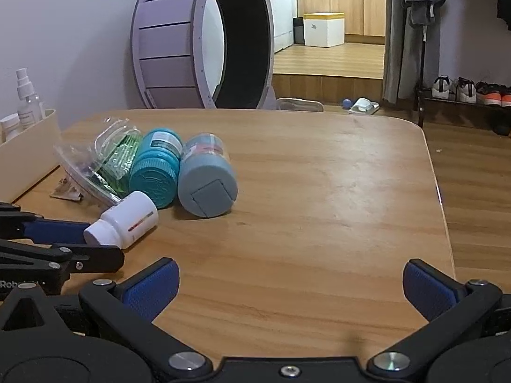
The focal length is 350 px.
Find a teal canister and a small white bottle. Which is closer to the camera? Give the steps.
Teal canister: pixel (209, 189), depth ≈ 27.7 cm
Small white bottle: pixel (128, 220), depth ≈ 24.4 cm
Depths: 24.4 < 27.7
Answer: small white bottle
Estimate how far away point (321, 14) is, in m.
3.051
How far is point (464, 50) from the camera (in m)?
1.721
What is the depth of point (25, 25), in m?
0.759
